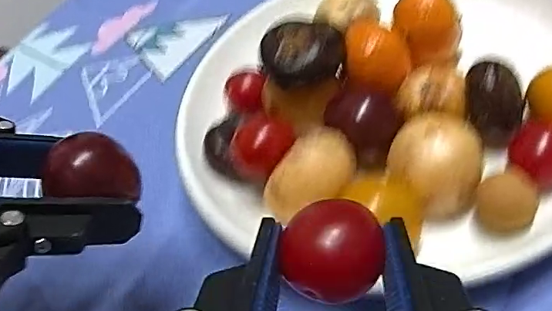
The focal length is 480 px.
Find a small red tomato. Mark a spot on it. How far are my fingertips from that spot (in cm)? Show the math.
Where the fingertips would meet: at (333, 247), depth ≈ 12.9 cm
Small red tomato: at (330, 254), depth ≈ 10.9 cm
Ahead = object depth - fingertip depth = 10.9 - 12.9 = -2.0 cm
Right of the fingertips ≈ -0.1 cm
Down from the fingertips ≈ -0.4 cm
Distance = √(ahead² + right² + down²) = √((-2.0)² + (-0.1)² + (-0.4)²) = 2.0 cm
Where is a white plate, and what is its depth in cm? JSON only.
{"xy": [527, 24], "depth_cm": 29.5}
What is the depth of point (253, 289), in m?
0.089
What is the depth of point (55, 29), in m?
0.475
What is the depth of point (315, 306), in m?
0.203
